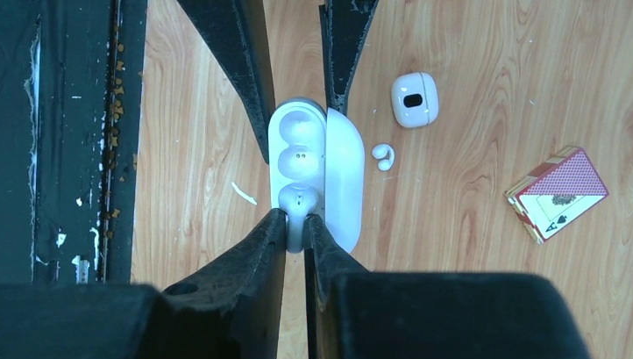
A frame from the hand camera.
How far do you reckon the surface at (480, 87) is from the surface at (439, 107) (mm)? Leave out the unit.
50
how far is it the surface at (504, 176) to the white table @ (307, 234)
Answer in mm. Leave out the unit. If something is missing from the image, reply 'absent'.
absent
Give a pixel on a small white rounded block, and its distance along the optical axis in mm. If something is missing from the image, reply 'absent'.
(415, 99), 376 millimetres
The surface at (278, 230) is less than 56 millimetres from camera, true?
No
